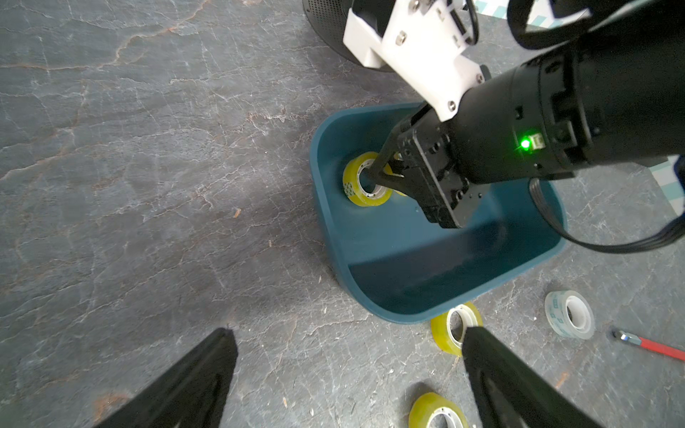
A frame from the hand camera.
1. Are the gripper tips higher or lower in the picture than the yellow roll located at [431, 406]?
Higher.
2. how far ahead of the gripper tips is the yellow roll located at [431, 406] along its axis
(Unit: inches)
Approx. 1.7 inches.
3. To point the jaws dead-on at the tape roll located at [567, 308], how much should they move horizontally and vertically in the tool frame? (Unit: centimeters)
Right 25.9 centimeters, down 13.7 centimeters.
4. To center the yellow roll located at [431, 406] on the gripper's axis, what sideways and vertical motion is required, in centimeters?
Right 7.0 centimeters, down 13.5 centimeters.
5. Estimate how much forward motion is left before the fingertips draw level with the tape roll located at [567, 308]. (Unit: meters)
Approx. 0.136 meters.
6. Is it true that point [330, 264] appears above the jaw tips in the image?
Yes.
